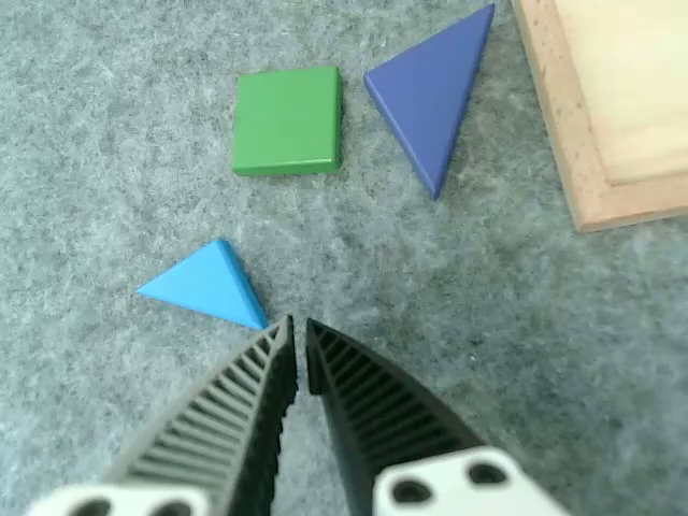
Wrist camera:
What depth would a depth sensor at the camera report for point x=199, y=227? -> Along the camera's viewing axis, point x=199, y=227 is 16.5 cm out.
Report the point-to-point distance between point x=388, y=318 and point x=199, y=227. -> The distance separating point x=388, y=318 and point x=199, y=227 is roughly 7.0 cm.
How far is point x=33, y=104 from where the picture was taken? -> Seen from the camera, point x=33, y=104 lies at a depth of 18.8 cm.
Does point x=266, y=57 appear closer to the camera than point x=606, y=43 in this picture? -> No
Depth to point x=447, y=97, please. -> Measured from the camera, point x=447, y=97 is 15.8 cm away.
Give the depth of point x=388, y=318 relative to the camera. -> The camera sees point x=388, y=318 at a depth of 14.7 cm.
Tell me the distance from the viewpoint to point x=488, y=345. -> The camera depth at point x=488, y=345 is 14.2 cm.
